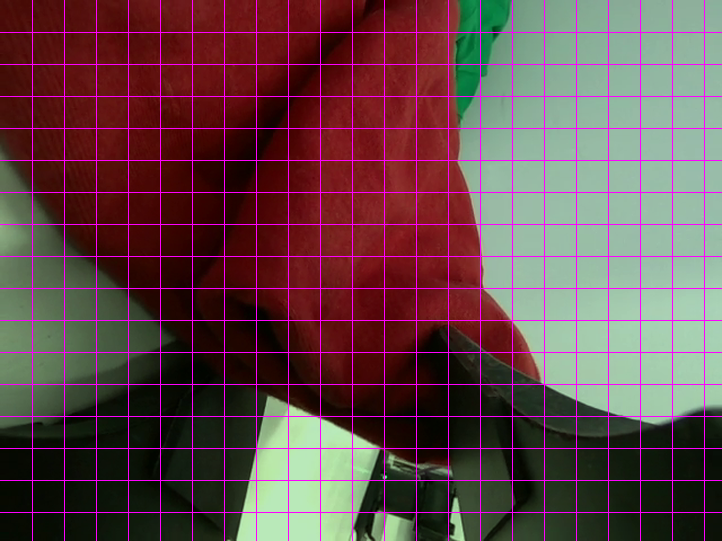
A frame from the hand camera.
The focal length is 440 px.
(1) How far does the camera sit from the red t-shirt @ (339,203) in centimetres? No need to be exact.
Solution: 10cm.
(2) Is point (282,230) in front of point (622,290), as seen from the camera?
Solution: Yes.
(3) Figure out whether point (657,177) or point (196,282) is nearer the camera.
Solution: Point (196,282).
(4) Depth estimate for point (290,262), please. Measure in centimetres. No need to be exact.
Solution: 9cm.
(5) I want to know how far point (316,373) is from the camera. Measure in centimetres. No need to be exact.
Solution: 10cm.
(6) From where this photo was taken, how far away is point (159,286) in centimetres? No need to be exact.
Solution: 9cm.
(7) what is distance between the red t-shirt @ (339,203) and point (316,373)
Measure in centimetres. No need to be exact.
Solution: 4cm.
